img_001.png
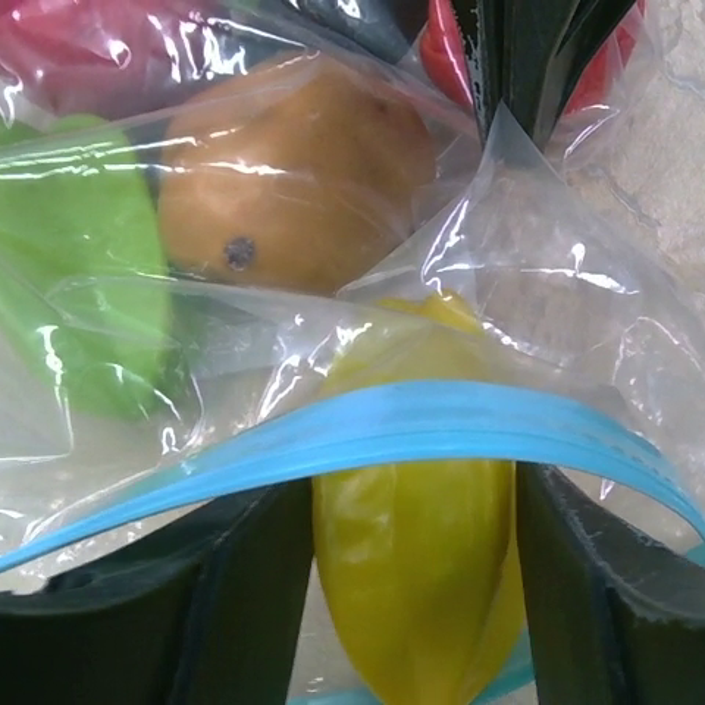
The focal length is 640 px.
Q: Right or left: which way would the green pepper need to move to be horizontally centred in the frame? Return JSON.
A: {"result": "right"}
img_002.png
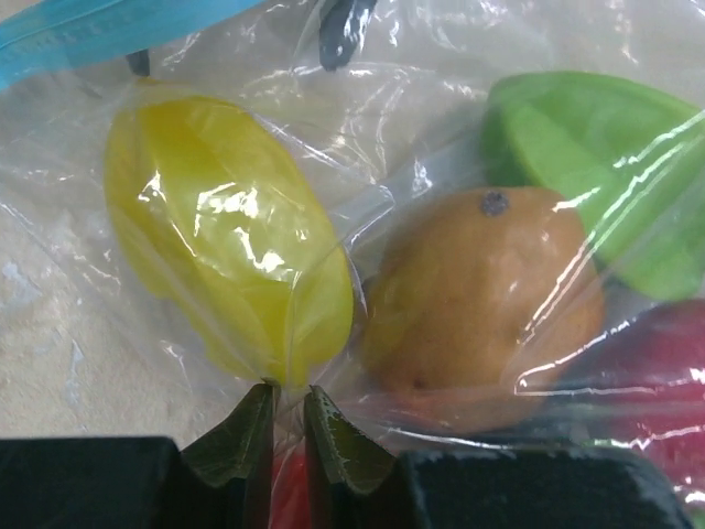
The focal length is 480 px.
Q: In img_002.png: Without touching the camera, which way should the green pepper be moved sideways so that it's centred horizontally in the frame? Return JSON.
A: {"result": "left"}
